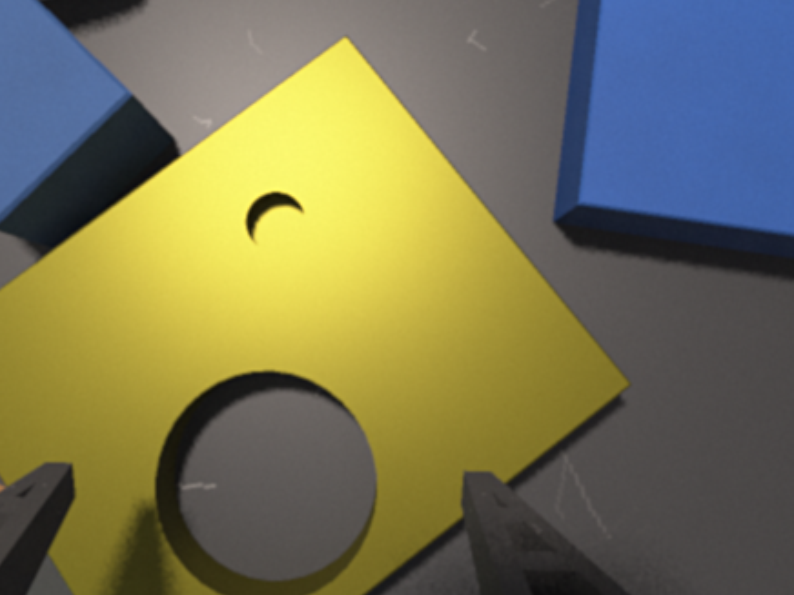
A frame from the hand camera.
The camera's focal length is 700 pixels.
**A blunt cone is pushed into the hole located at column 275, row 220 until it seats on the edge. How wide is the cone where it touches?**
about 0.013 metres

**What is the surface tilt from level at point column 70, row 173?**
about 90°

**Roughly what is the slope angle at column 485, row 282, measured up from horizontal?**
about 0°

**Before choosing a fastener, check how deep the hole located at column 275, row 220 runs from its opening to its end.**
about 0.007 metres

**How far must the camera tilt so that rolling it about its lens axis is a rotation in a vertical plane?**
about 86°

